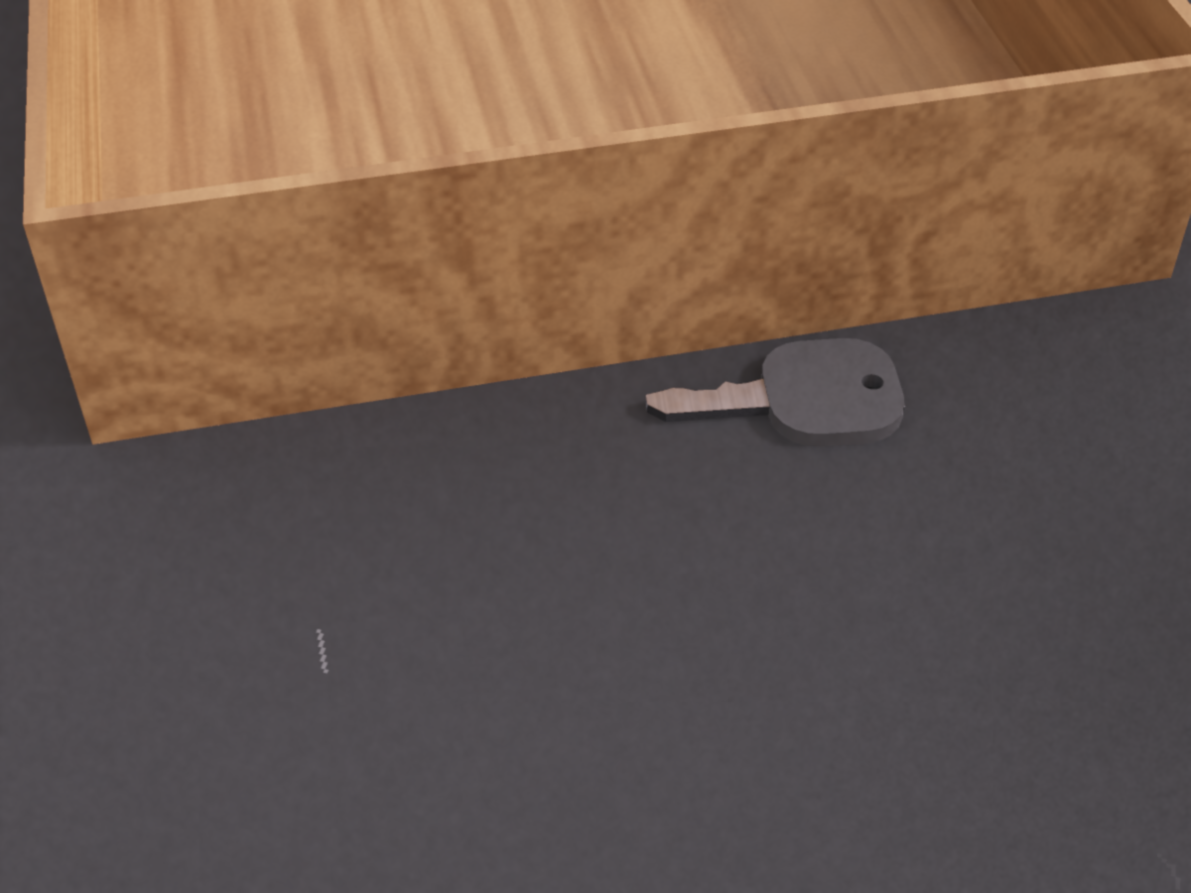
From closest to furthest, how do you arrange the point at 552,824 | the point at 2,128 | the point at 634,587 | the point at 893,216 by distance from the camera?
the point at 552,824, the point at 634,587, the point at 893,216, the point at 2,128

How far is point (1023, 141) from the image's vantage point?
0.296 meters

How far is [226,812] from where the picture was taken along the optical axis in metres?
0.246

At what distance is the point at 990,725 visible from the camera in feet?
0.840

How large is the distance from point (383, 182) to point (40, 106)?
0.206ft

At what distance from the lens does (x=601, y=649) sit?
26.6 cm

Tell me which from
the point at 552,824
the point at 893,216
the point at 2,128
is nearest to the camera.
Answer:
the point at 552,824

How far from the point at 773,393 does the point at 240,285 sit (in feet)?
0.311

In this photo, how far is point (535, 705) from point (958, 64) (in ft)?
0.629

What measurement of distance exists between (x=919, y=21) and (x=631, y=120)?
77mm

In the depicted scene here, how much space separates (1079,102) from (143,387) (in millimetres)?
169

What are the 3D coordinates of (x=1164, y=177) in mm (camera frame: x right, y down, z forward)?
(104, -49, 309)

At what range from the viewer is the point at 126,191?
1.131ft

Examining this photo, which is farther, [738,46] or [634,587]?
[738,46]

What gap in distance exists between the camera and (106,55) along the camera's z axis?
1.245 feet

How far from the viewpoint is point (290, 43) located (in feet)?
1.255

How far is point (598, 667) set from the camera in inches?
10.40

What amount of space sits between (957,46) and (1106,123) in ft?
0.294

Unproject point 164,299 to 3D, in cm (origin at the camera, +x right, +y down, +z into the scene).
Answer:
(-7.1, -2.4, 28.0)

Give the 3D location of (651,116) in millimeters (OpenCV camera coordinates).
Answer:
(12, -70, 362)

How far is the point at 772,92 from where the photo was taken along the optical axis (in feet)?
1.205

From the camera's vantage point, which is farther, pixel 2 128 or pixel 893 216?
pixel 2 128

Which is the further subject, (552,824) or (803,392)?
(803,392)
